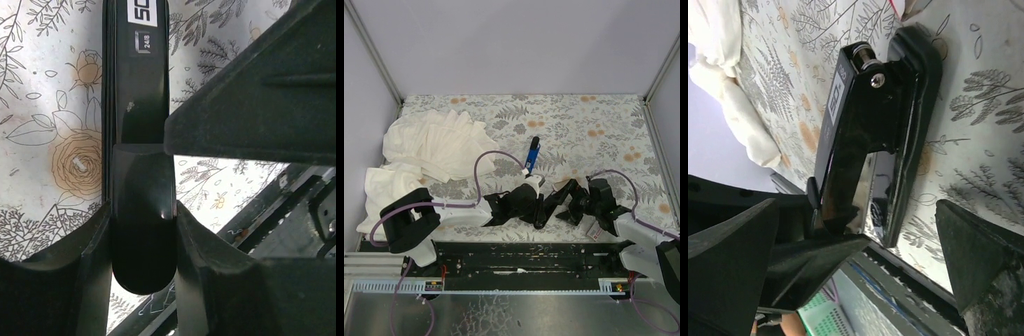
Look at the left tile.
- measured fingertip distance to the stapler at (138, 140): 1.8 inches.
